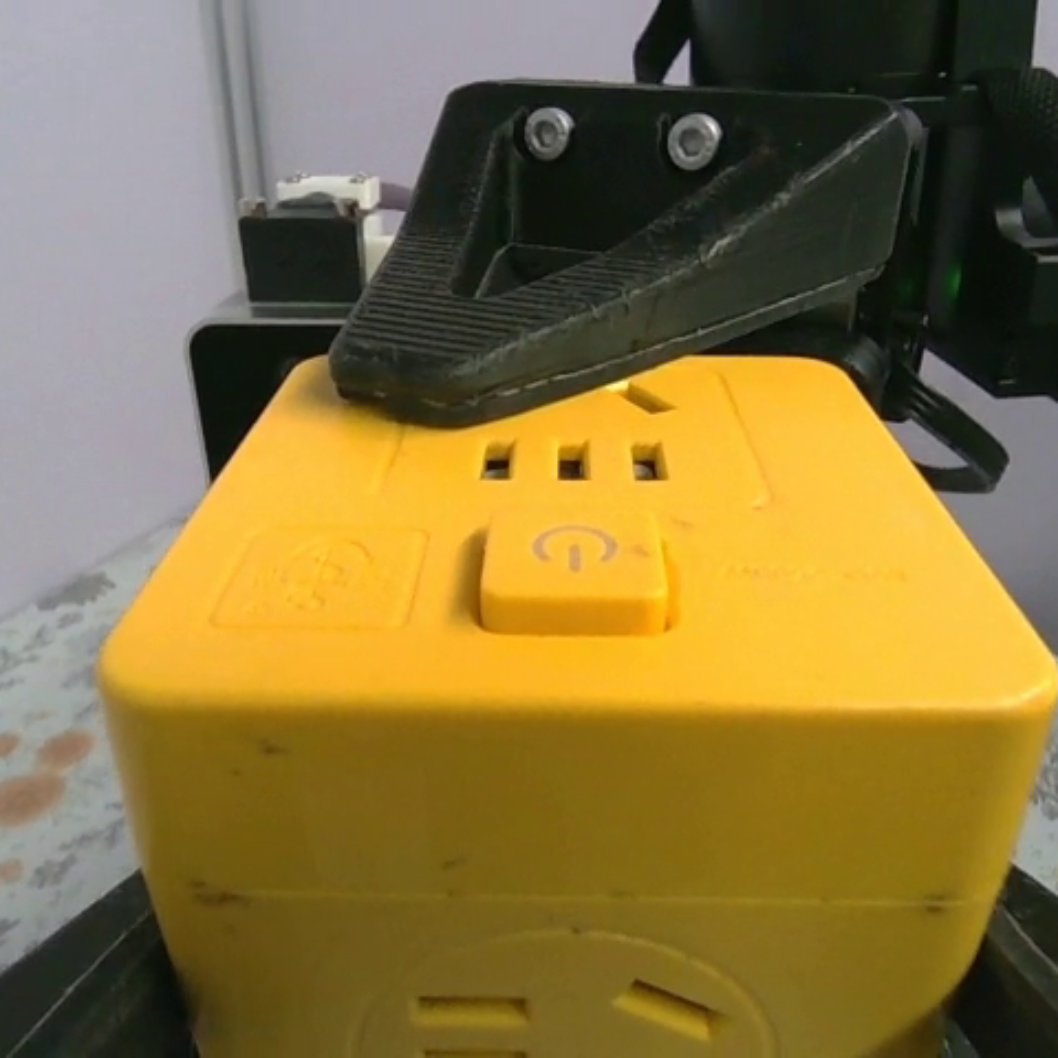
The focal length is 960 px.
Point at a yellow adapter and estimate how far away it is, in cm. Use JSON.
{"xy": [583, 673], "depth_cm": 5.6}
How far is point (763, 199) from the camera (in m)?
0.107
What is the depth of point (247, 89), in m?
0.749
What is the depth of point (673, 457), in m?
0.079
